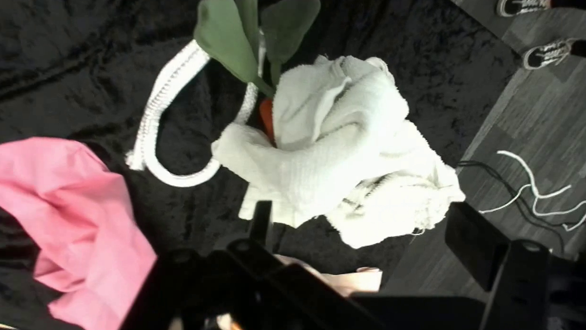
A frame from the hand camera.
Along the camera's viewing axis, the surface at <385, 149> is 0.4 m out.
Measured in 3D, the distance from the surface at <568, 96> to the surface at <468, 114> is 1.7 m.
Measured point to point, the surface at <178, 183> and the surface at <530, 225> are 2.2 m apart.
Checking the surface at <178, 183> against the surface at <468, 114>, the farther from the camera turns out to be the surface at <468, 114>.
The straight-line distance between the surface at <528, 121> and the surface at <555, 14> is 0.5 m.
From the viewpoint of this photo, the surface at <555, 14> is 1.5 m away.
